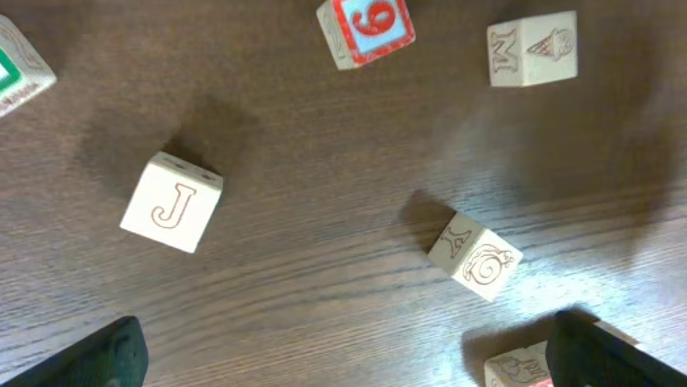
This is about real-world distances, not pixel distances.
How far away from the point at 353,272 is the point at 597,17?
198mm

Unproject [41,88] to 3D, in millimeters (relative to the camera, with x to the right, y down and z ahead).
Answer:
(-124, -43, 175)

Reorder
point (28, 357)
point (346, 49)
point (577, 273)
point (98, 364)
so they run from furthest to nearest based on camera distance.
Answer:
point (577, 273)
point (28, 357)
point (346, 49)
point (98, 364)

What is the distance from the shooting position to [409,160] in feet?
0.74

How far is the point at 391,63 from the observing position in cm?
21.2

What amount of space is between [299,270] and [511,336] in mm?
148

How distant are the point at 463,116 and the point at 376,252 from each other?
0.09 m

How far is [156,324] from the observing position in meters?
0.21

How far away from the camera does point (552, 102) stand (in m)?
0.24

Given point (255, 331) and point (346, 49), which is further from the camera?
point (255, 331)

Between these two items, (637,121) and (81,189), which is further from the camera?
(637,121)

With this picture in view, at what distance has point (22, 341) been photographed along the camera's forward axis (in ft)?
0.66

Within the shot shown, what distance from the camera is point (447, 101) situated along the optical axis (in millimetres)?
224

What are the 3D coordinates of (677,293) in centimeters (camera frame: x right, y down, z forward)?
(24.0, 7.1, 29.9)

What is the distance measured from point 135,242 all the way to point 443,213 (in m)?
0.16

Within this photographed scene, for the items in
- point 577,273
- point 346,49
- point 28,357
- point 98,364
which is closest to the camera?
point 98,364

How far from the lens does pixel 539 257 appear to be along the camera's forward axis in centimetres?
26.2

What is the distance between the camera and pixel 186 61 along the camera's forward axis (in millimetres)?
190

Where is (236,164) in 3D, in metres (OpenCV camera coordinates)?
(-0.051, -0.014, 0.205)

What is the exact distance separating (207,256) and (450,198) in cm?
13.2

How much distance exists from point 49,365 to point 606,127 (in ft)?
0.93

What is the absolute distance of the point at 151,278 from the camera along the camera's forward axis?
0.21m
